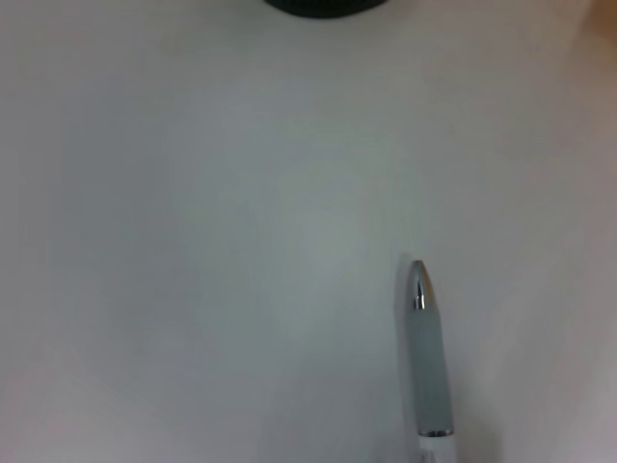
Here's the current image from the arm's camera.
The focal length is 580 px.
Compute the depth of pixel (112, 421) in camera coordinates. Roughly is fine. 197 mm
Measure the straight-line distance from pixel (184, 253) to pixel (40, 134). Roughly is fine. 68 mm
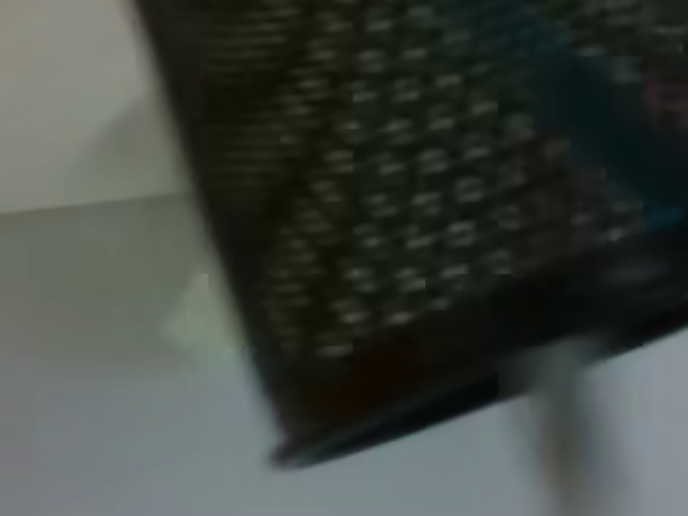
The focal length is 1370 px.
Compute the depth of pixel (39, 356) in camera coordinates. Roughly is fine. 374 mm
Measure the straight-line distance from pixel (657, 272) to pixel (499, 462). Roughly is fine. 344 mm
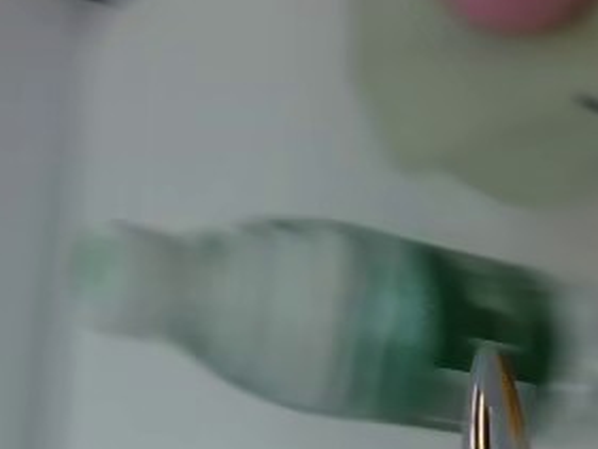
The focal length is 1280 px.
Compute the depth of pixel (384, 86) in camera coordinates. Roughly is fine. 612 mm
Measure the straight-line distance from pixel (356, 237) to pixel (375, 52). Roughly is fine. 252 mm
